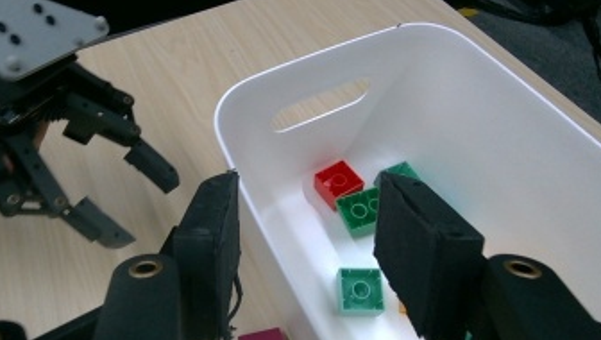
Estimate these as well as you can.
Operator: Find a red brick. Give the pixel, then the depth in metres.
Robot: (337,179), 0.343 metres
